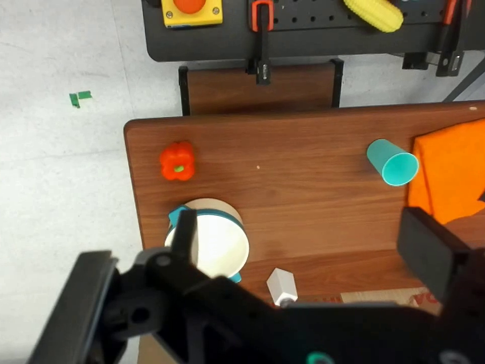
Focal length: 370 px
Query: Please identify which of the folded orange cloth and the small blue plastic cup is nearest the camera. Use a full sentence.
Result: Between the folded orange cloth and the small blue plastic cup, the lens is nearest to the small blue plastic cup.
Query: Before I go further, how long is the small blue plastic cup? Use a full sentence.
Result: The overall length of the small blue plastic cup works out to 7.9 centimeters.
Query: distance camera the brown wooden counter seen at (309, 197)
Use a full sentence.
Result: Seen from the camera, the brown wooden counter lies at a depth of 61.0 centimeters.
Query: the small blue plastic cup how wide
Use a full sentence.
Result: The small blue plastic cup is approximately 4.9 centimeters in width.
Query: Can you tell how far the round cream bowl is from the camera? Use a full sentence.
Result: The depth at the round cream bowl is 57.7 centimeters.
